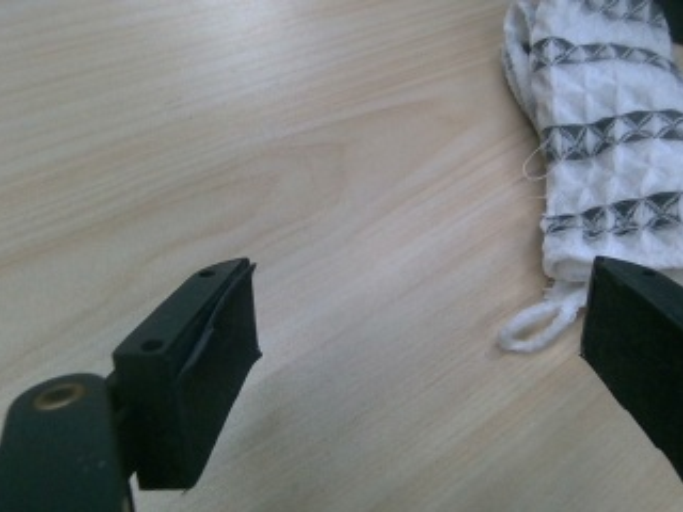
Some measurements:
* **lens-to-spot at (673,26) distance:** 0.228 meters
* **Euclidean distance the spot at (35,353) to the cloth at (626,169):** 0.188 meters
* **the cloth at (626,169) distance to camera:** 0.145 meters
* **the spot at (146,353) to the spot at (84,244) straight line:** 0.102 meters
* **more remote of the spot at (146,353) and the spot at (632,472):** The spot at (632,472)
